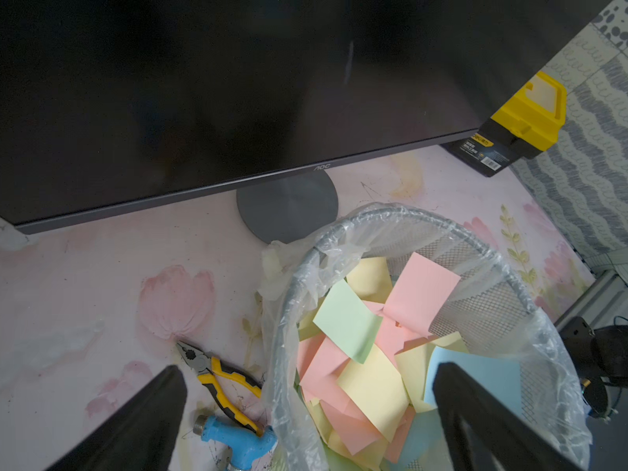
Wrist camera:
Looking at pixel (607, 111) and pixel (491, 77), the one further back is pixel (607, 111).
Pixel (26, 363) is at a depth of 34.2 cm.
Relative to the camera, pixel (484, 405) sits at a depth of 7.4 cm.
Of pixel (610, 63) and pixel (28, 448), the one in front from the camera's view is pixel (28, 448).
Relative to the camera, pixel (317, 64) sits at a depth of 20.2 cm.
